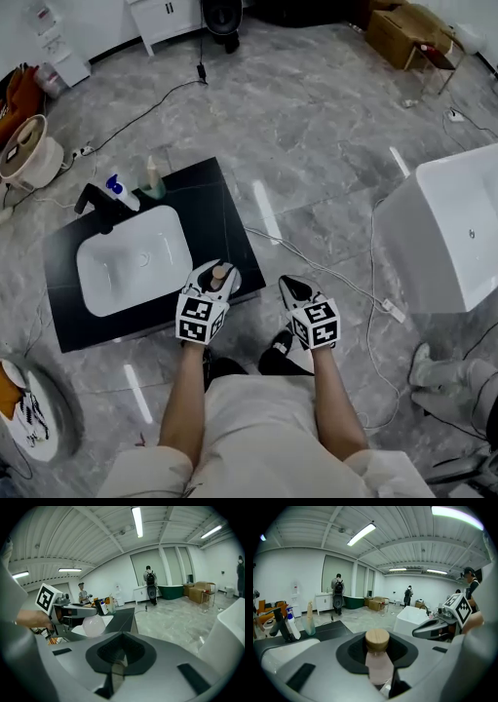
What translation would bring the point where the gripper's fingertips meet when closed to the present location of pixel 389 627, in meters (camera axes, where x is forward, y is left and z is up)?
(1.477, -0.392, -0.632)

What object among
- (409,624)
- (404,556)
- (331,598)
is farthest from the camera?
(404,556)

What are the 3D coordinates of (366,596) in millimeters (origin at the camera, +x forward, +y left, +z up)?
(3848, 653, 517)

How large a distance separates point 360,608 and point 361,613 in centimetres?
61.0

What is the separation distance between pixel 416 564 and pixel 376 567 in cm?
251.2

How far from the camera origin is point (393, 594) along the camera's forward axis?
4.624 meters

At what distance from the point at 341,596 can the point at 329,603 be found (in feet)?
2.303

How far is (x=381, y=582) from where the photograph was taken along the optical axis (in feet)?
15.507

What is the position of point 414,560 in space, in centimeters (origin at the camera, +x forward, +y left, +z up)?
(219.8, -199.6, 221.9)

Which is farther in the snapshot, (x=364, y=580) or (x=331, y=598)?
(x=364, y=580)

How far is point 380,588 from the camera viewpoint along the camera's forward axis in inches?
190.25

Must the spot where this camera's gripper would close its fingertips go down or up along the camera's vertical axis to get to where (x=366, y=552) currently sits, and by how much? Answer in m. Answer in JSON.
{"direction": "up", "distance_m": 2.442}

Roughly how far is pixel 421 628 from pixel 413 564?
11.637 ft

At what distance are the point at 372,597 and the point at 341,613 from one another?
1967 mm

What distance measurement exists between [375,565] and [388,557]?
1271 mm

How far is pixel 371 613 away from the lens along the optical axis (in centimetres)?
246.2

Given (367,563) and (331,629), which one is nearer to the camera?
(331,629)

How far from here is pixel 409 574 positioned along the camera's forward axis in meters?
3.409

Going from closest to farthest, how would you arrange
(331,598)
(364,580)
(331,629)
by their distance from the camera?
(331,629)
(331,598)
(364,580)

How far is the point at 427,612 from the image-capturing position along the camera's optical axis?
1.147 metres

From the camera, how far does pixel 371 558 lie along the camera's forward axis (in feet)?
8.897

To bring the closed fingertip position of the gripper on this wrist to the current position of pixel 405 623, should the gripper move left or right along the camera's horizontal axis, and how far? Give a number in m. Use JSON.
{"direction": "right", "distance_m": 0.510}

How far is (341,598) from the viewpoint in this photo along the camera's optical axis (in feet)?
5.719

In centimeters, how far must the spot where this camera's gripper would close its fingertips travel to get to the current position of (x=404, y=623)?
100.3

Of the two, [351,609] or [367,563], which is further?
[367,563]

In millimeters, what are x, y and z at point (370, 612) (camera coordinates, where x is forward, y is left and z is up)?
(2524, 258, -395)

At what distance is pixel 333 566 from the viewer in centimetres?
204.8
